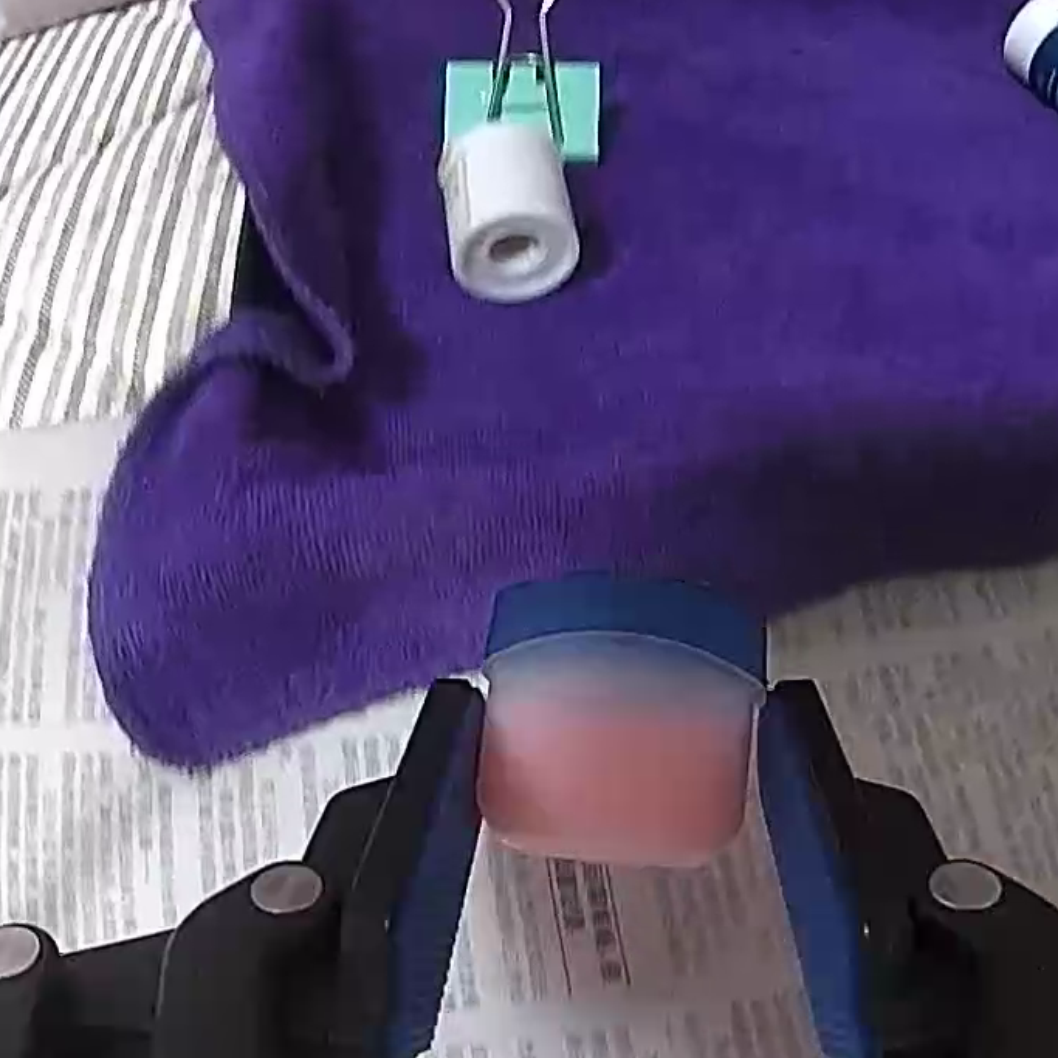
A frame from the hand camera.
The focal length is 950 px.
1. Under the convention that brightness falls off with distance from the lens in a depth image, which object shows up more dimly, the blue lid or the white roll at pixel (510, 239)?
the white roll
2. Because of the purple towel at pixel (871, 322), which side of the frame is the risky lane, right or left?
right
